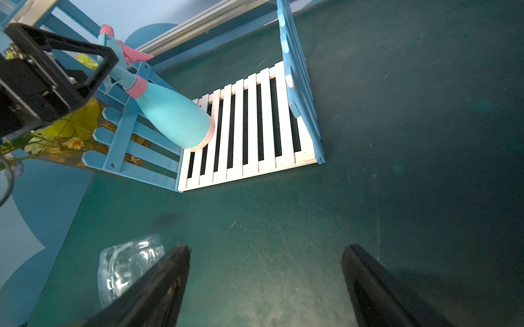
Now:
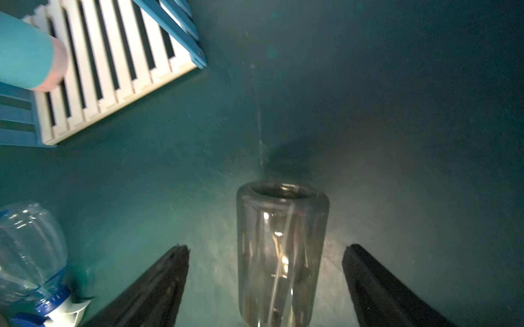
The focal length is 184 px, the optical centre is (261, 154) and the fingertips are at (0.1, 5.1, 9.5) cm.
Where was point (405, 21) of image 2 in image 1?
out of view
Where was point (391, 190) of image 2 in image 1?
out of view
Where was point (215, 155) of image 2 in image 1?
[322, 253]
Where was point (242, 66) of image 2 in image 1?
[363, 172]
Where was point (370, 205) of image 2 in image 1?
out of view
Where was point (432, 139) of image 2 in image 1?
out of view
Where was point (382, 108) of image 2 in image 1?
out of view
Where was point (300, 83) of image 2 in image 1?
[433, 207]
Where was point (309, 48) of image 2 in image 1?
[445, 174]
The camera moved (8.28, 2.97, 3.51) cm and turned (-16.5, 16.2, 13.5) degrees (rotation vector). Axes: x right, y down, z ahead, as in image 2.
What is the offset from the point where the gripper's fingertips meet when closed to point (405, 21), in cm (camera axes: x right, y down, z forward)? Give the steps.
Same point in image 1: out of view, so can't triangulate
Depth by eye ≈ 19.8 cm
Right of the camera ≈ 15.6 cm
Down from the camera ≈ -13.5 cm
From the fingertips = (right, down, depth) - fingertips = (15.6, -13.5, 19.8) - (0.1, 5.1, 9.5) = (15.5, -18.6, 10.3) cm
Between the fingers? no
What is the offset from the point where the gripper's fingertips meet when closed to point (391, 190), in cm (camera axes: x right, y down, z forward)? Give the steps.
Same point in image 1: out of view, so can't triangulate
Depth by eye ≈ 18.9 cm
Right of the camera ≈ 13.3 cm
Down from the camera ≈ 3.5 cm
From the fingertips = (right, down, depth) - fingertips = (13.3, 3.5, 18.9) - (0.1, 5.1, 9.5) = (13.2, -1.6, 9.4) cm
Between the fingers? no
